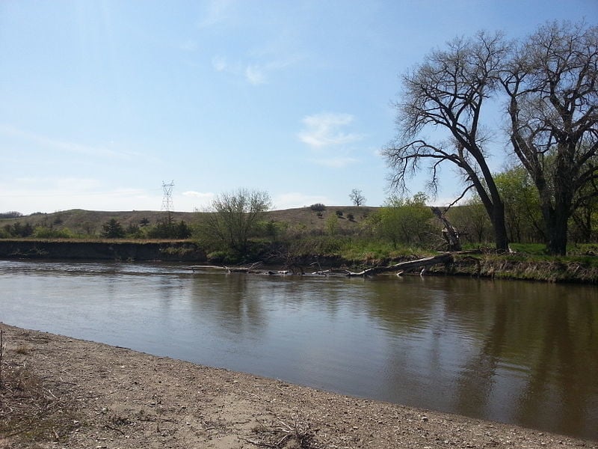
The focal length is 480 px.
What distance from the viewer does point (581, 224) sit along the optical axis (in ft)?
117

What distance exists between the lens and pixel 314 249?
1583 inches

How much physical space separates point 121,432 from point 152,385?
208 centimetres

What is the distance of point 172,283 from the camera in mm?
26859

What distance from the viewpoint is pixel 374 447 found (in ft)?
18.9

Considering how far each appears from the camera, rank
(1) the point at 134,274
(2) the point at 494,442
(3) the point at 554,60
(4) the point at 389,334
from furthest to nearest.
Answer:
(1) the point at 134,274, (3) the point at 554,60, (4) the point at 389,334, (2) the point at 494,442

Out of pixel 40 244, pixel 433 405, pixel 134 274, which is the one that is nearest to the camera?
pixel 433 405

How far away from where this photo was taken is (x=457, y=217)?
41469 mm

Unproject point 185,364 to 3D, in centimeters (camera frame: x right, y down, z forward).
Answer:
(-235, 290, 998)

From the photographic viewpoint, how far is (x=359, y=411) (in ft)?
23.3

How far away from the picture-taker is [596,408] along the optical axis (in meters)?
7.91

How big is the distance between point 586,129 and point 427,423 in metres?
22.9

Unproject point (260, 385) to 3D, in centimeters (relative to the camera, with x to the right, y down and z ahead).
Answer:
(-67, 281, 839)

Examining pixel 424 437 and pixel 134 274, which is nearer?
pixel 424 437

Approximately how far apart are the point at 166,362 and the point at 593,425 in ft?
25.1

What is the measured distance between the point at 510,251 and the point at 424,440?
86.6 feet

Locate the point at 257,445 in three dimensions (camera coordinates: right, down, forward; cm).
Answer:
(-49, 258, 562)

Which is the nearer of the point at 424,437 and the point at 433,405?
the point at 424,437

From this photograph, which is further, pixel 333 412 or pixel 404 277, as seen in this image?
pixel 404 277

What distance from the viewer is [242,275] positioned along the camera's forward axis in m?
31.9

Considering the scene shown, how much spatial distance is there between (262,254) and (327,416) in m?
36.2

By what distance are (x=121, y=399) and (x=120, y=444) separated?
1639mm

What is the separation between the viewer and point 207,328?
47.3 ft
